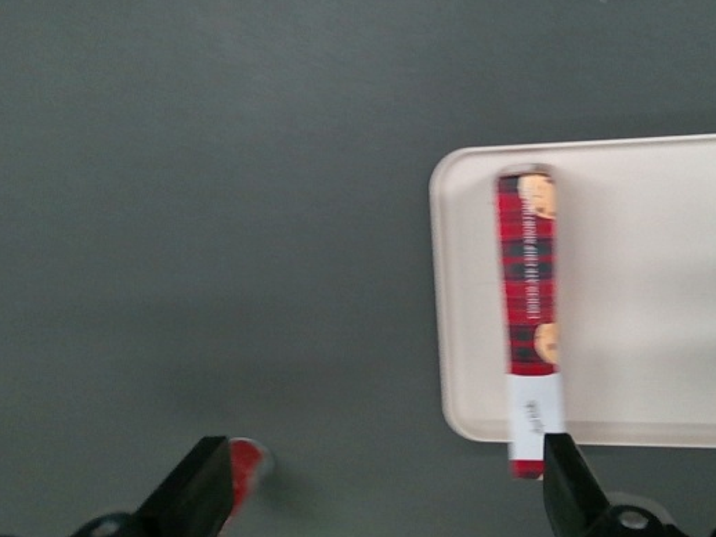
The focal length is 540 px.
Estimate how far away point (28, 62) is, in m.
0.483
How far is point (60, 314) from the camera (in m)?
0.539
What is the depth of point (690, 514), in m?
0.481
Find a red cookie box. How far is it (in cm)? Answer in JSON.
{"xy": [528, 319], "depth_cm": 39.0}
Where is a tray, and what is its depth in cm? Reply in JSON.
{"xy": [695, 285], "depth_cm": 43.3}
